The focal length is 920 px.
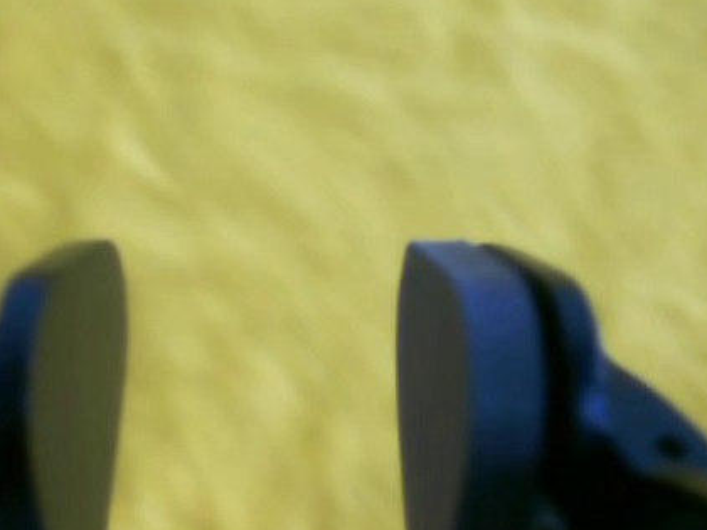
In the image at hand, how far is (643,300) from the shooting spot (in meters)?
0.210

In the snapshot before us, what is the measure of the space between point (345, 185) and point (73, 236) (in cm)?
6.2

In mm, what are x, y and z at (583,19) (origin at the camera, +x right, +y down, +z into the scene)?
(52, -56, 223)

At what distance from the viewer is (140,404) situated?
0.196 meters

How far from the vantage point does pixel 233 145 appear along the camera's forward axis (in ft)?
0.688

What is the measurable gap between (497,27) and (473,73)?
1.2 cm

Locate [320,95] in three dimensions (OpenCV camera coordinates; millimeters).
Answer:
(-8, -38, 214)

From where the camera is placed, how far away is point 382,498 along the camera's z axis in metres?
0.196

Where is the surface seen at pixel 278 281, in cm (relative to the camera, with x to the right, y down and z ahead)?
(-1.7, 0.4, 20.4)

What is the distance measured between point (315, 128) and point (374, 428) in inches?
2.72

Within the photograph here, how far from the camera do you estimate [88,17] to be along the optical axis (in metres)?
0.213

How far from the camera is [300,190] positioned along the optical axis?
209 millimetres

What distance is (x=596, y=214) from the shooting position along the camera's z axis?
21.3 centimetres

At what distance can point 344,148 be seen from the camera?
212mm

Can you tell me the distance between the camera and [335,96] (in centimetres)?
21.4

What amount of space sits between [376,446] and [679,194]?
0.294ft
